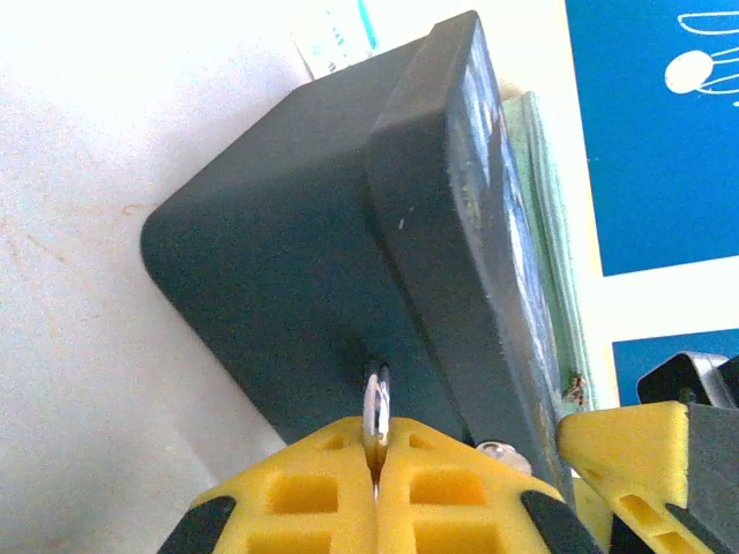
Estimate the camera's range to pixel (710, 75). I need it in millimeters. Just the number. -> 393
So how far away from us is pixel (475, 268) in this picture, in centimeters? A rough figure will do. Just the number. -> 8
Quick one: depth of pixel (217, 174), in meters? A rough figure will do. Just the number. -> 0.11
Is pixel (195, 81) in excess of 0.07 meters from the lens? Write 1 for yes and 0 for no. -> 1
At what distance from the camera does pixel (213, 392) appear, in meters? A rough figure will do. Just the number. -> 0.12
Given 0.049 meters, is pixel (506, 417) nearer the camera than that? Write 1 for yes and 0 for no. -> 0
